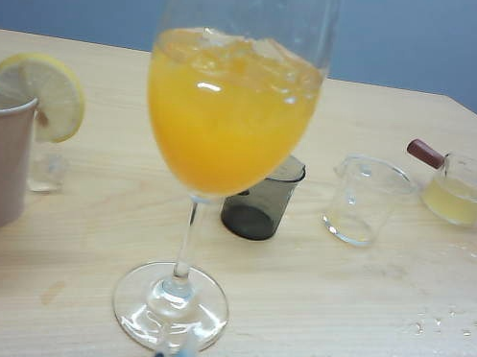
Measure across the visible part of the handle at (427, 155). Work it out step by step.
Physical size ≈ 4.2 cm
Edge pixels: (409, 143), (441, 164)
Size in pixels = √((441 - 409)² + (164 - 143)²) = 38 px
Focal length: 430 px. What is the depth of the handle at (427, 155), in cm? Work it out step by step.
Depth = focal length × physical size / size in pixels = 430 × 4.2 / 38 = 47.5 cm
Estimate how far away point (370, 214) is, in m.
0.409
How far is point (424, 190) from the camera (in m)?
0.493
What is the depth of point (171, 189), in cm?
38.9
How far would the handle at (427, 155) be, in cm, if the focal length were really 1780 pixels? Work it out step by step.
Depth = focal length × physical size / size in pixels = 1780 × 4.2 / 38 = 196.7 cm
